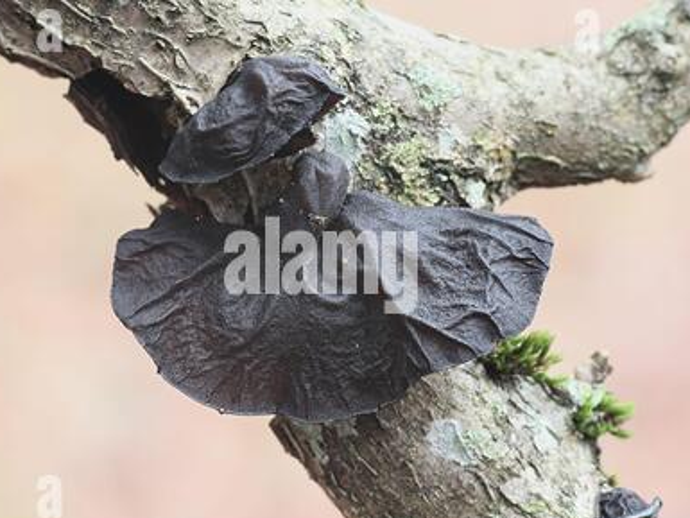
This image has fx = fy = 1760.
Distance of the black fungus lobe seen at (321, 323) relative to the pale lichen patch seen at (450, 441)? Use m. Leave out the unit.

0.025

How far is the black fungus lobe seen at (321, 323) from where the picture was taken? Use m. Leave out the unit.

0.180

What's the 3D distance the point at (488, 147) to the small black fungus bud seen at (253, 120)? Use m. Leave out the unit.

0.037

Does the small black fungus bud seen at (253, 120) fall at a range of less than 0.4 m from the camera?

yes

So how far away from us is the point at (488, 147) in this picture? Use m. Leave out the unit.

0.204

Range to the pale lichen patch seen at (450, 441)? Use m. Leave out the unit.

0.196

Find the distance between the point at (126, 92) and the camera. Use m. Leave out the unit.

0.195

